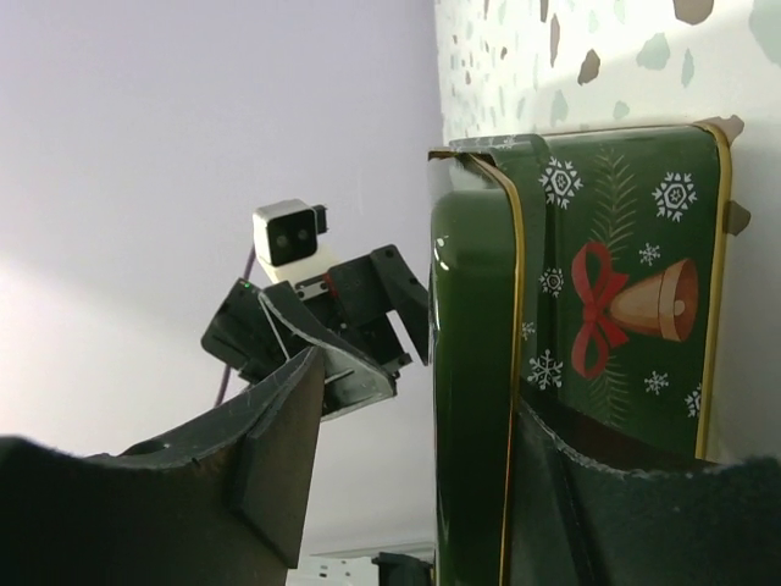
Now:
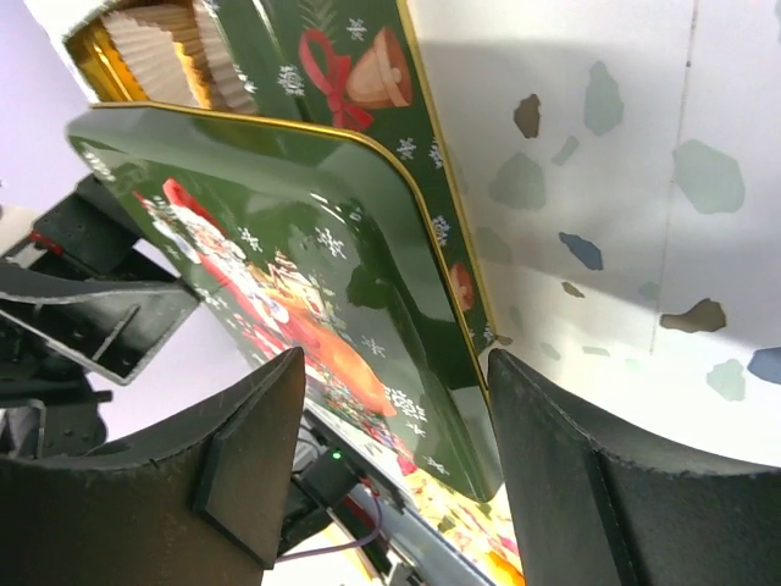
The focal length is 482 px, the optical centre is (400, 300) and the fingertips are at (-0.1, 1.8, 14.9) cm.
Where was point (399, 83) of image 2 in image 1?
[678, 317]
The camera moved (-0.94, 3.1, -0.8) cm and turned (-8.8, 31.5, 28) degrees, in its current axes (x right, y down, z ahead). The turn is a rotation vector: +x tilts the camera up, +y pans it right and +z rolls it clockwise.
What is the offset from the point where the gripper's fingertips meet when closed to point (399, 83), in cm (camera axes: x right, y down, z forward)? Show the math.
Match in image 1: (678, 317)
Lens distortion: small
With the camera's turn undone = (678, 317) rotated by (8.8, -31.5, -28) degrees = (360, 188)
Shift in y = 188 − 83 = 105 px
Pixels from centre = 188 − 300 = -112 px
Depth = (focal length × move down − pixels from centre × move ahead) / shift = (482 × 3.1 − (-112) × (-0.8)) / 105 = (1494.2 − 89.6) / 105 = 1404.6 / 105 = 13.4 cm
Right of the camera = (x − centre x) × depth / focal length = (399 − 400) × 13.4 / 482 = 0.0 cm
Down from the camera = (y − centre y) × depth / focal length = (83 − 300) × 13.4 / 482 = -6.0 cm
From the fingertips = (right, down, depth) − fingertips = (0.0, -6.0, 13.4) − (-0.1, 1.8, 14.9) = (0.1, -7.8, -1.5) cm
Would the fingertips close on that exact spot? no
